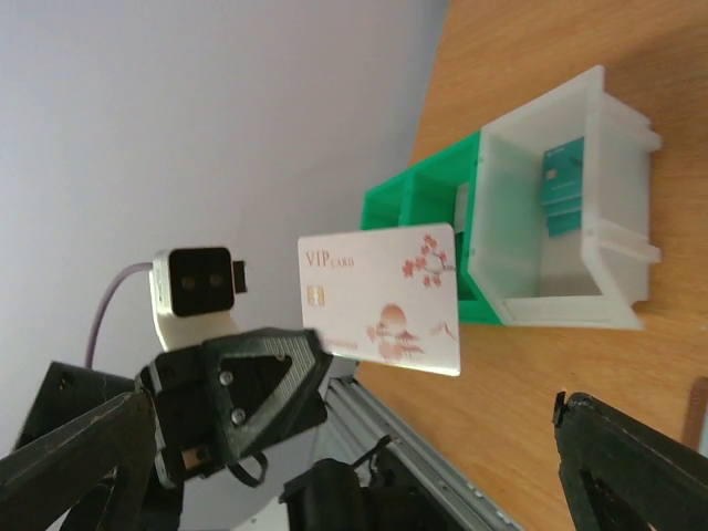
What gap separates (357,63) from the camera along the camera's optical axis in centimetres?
70.9

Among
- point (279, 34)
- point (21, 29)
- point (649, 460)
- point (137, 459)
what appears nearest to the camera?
point (649, 460)

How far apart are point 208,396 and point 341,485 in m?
0.249

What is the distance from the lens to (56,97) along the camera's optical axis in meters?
0.554

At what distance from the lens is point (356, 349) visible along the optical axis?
185mm

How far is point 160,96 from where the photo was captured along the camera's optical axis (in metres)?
0.604

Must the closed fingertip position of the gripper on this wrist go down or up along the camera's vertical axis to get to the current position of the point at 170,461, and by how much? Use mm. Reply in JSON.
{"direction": "down", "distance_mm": 68}

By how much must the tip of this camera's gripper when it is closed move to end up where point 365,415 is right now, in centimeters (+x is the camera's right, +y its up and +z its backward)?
(2.1, -19.0, -54.0)

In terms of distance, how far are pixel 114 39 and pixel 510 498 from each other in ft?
2.327

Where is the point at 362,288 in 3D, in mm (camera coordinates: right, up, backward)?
(5, -11, -182)

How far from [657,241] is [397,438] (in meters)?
0.377

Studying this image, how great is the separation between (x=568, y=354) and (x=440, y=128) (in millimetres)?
380

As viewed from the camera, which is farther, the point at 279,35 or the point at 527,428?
the point at 279,35

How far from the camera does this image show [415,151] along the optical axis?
0.678 metres

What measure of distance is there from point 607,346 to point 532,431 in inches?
4.04

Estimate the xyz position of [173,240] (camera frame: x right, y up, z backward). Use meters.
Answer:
(-0.261, 0.032, -0.636)

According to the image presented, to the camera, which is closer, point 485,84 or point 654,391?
point 654,391

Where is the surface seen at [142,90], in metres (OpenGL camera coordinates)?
(-0.287, 0.237, -0.594)

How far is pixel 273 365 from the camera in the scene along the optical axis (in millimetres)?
247

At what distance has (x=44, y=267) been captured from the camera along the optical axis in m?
0.576

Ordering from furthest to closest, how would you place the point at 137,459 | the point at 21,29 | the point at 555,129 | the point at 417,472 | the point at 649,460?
1. the point at 21,29
2. the point at 417,472
3. the point at 555,129
4. the point at 137,459
5. the point at 649,460

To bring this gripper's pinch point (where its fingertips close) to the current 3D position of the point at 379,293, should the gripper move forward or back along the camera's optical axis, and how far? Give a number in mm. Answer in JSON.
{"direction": "forward", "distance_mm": 80}

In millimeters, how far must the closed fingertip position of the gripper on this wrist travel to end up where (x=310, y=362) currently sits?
107

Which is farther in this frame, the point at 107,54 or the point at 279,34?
the point at 279,34

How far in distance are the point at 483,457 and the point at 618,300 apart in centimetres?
22.0

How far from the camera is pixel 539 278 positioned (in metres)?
0.405

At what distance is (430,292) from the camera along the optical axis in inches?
6.26
